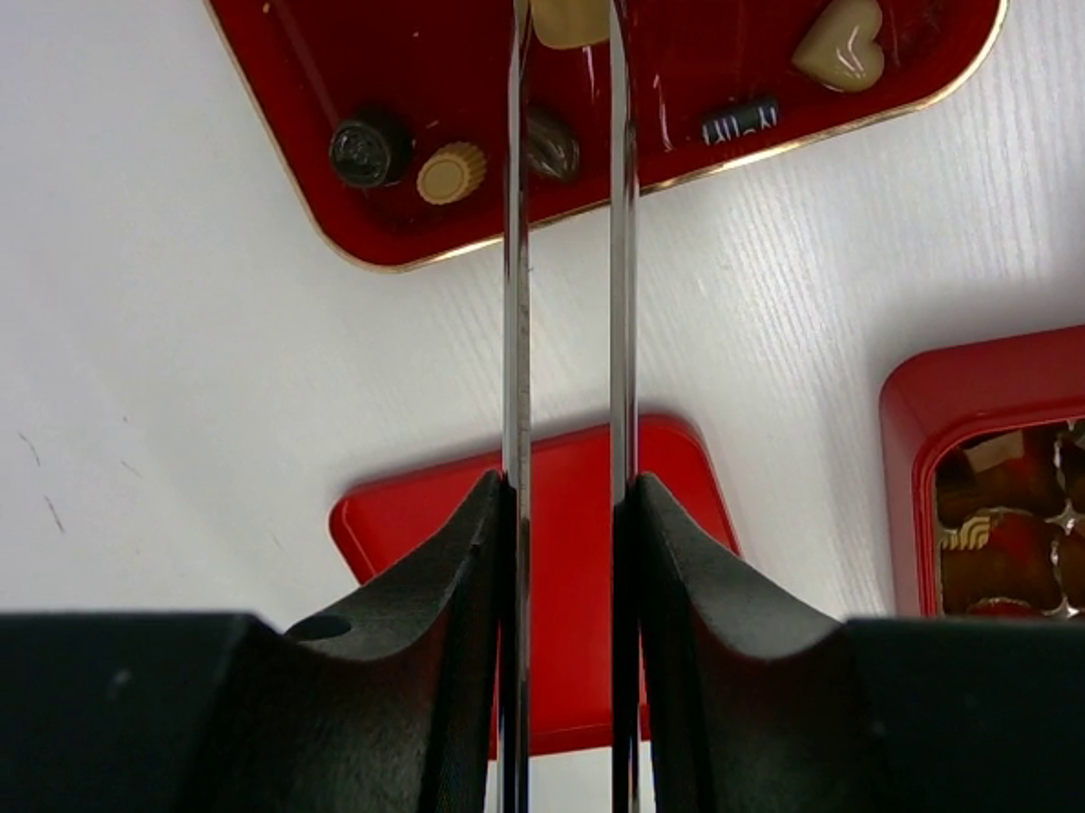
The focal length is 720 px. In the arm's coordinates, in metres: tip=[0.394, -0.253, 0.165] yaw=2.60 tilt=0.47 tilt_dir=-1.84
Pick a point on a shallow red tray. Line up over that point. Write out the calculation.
Shallow red tray: at (331, 35)
Spot straight below the gripper: (622, 295)
Gap right in the image ≈ -0.106 m
Gap up in the image ≈ 0.090 m
Image right, in the arm's axes = (cos(yaw), sin(yaw)) = (cos(2.60), sin(2.60)) = (-0.857, 0.516)
Image up, in the arm's axes = (-sin(yaw), cos(yaw)) = (-0.516, -0.857)
Move = gap right × image right + gap up × image up = -0.106 × (-0.857, 0.516) + 0.090 × (-0.516, -0.857) = (0.044, -0.132) m
New position = tip + move = (0.394, -0.253) + (0.044, -0.132) = (0.438, -0.385) m
Length of the move = √(0.044² + (-0.132)²) = 0.139 m
Lined up before moving (within 0.02 m)? 0.139 ≥ 0.02, so no
